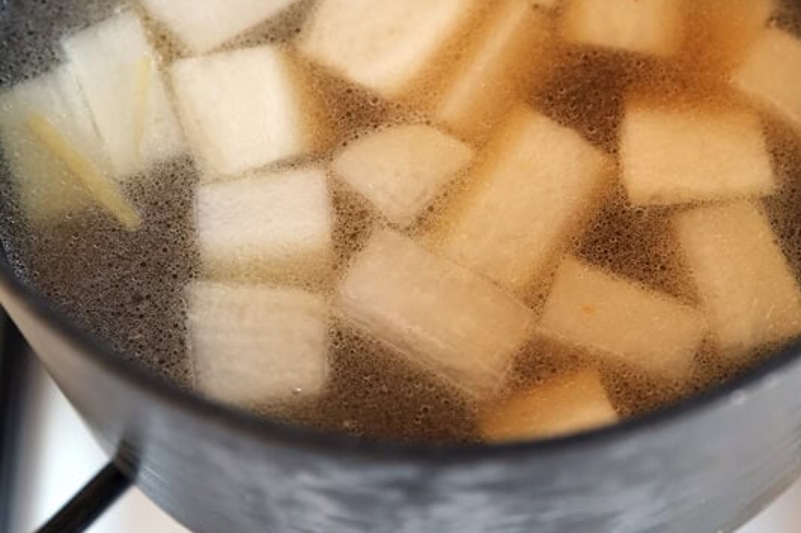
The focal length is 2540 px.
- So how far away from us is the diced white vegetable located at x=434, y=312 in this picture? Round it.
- 45 cm
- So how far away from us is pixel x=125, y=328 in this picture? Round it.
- 45 cm
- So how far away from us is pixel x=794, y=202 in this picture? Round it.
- 47 cm
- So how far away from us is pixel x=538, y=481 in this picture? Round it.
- 37 cm
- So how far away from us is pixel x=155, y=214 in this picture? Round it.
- 47 cm
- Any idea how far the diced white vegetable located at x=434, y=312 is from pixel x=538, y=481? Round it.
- 9 cm
